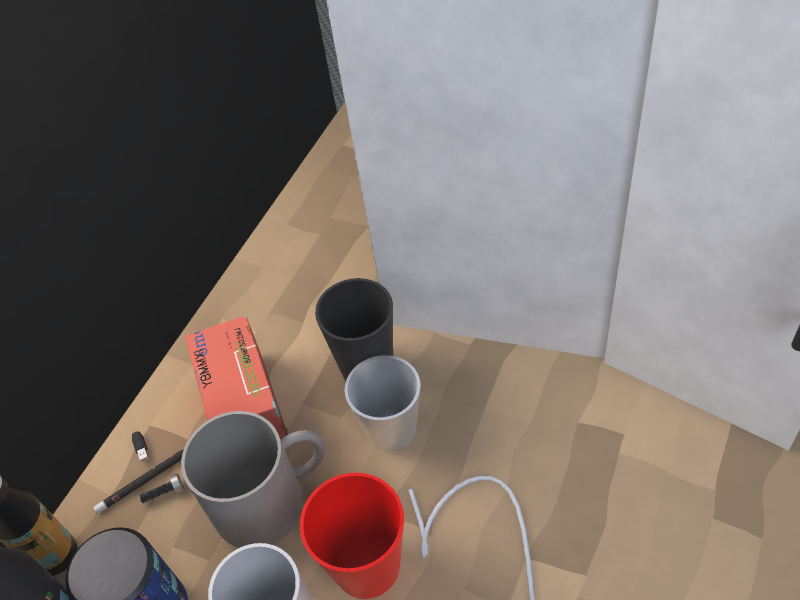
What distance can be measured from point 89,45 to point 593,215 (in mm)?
731

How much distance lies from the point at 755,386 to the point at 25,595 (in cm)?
65.1

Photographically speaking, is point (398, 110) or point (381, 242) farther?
point (381, 242)

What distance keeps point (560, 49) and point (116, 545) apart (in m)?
0.538

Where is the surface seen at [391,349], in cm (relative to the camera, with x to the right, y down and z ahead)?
(-0.9, 5.1, 90.5)

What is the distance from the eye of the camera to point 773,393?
0.805 metres

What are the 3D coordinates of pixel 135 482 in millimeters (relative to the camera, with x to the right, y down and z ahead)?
(-268, 185, 893)

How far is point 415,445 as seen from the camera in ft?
2.945

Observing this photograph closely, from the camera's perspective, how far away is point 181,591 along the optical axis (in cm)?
80.1

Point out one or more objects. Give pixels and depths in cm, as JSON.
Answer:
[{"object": "box", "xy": [233, 372], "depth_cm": 88.1}, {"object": "mug", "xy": [239, 468], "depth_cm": 89.1}]

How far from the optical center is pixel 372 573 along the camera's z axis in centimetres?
73.7

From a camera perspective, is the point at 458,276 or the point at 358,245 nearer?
the point at 458,276

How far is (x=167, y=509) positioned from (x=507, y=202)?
451 mm

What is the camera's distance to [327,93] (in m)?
1.797

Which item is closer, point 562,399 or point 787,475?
point 787,475

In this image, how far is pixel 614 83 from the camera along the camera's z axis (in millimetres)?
662

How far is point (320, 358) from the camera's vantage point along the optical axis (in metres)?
0.976

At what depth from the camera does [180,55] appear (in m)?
1.327
